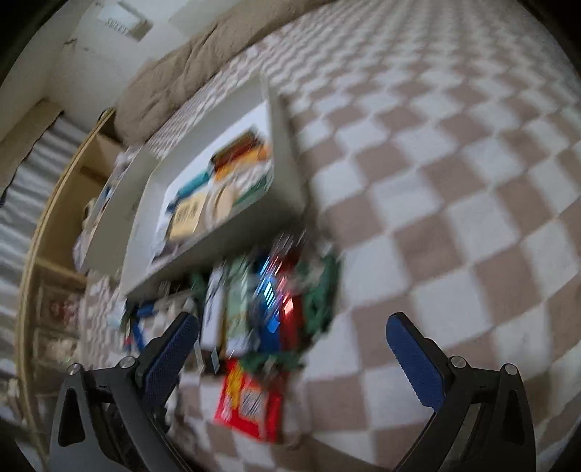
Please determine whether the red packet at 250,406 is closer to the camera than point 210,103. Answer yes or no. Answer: yes
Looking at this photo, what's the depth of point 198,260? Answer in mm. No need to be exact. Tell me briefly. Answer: 185 millimeters from the camera.
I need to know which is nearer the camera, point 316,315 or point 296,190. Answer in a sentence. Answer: Point 316,315 is nearer.
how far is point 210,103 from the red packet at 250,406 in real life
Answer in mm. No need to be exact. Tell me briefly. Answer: Somewhere around 644 millimeters.
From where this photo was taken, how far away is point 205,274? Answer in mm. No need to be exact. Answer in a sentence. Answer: That's 201 millimeters.
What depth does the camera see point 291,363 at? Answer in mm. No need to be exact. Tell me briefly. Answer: About 129 millimeters.
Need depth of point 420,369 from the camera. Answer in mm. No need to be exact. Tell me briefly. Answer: About 66 millimeters from the camera.
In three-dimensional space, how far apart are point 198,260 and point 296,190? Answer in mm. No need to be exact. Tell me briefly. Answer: Straight line: 104 millimeters.
